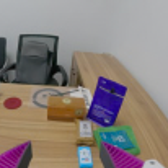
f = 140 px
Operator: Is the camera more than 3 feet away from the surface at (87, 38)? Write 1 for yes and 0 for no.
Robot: 1
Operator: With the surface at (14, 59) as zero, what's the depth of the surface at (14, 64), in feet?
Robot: My estimate is -1.5 feet.
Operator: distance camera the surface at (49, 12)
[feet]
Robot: Its depth is about 5.2 feet.
